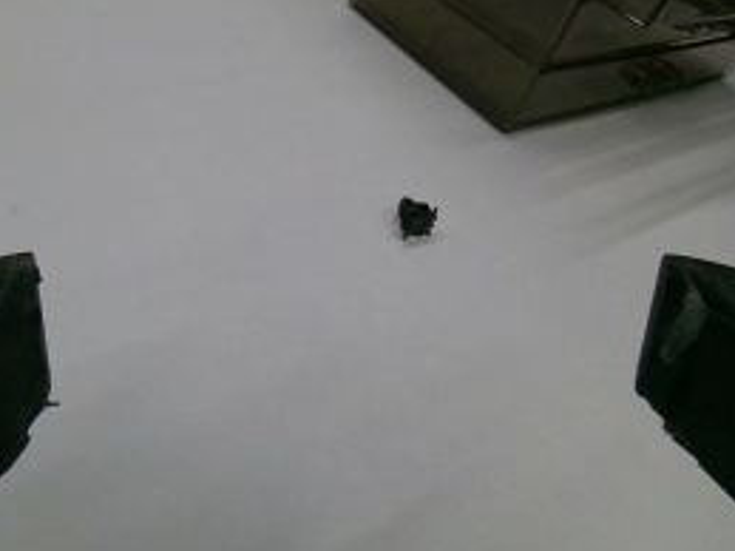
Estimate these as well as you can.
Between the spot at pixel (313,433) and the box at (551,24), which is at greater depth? The box at (551,24)
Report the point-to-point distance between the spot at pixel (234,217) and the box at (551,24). 16.3 centimetres
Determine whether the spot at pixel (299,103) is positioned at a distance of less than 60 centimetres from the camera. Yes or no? Yes
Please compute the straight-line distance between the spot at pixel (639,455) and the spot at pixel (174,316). 14.5 centimetres
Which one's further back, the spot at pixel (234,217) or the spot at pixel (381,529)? The spot at pixel (234,217)
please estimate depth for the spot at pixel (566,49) 28.1 centimetres
